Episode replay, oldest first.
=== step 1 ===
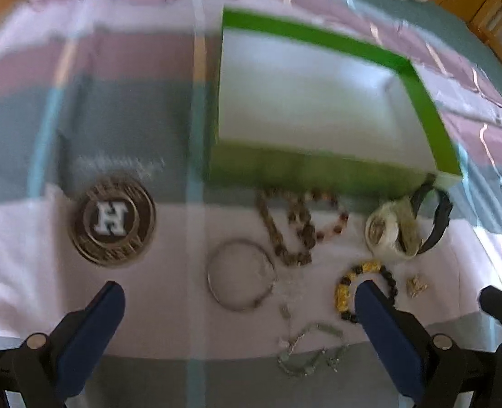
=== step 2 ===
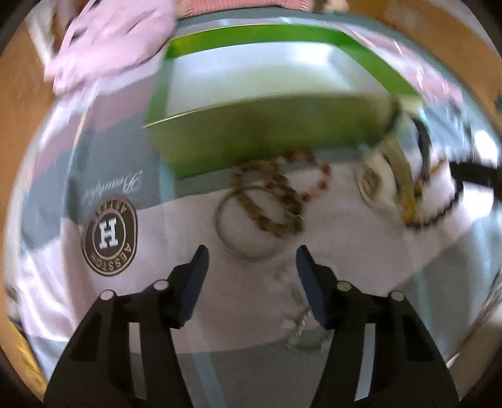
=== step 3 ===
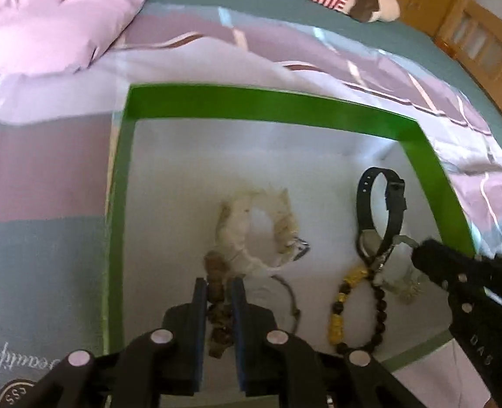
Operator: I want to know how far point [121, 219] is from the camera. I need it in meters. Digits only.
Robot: 0.137
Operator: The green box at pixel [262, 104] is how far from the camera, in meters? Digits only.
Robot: 0.200
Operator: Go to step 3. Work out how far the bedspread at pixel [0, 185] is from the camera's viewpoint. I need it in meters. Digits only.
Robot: 0.165
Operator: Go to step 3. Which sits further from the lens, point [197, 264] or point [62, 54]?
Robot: point [62, 54]
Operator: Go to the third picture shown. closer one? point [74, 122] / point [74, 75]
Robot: point [74, 122]
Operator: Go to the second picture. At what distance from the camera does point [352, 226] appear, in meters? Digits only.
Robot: 0.145
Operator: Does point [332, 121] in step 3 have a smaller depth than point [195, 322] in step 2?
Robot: No
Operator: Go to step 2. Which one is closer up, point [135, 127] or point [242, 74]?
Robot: point [135, 127]
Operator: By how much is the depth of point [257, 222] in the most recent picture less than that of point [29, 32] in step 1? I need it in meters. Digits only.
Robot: 0.078
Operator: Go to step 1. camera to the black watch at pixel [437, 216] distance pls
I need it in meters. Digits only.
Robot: 0.232
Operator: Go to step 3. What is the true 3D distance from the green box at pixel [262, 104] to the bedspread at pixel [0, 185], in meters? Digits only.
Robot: 0.247
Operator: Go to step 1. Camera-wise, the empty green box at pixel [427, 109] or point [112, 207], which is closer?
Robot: point [112, 207]
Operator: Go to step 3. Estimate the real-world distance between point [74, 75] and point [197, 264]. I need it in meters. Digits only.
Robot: 0.285
